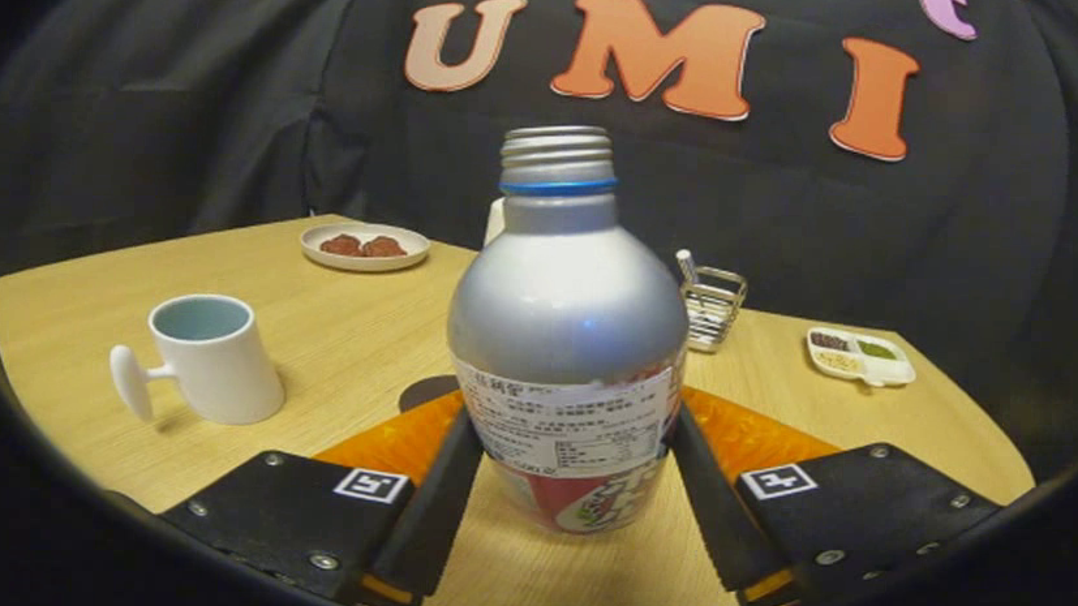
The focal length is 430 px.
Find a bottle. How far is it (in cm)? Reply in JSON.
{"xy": [566, 316], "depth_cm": 9.3}
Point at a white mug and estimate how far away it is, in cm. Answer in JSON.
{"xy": [218, 365], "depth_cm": 18.6}
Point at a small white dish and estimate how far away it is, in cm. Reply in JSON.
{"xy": [363, 263], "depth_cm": 55.3}
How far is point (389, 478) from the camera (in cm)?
7.6
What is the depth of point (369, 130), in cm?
92.0
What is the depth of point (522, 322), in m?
0.09
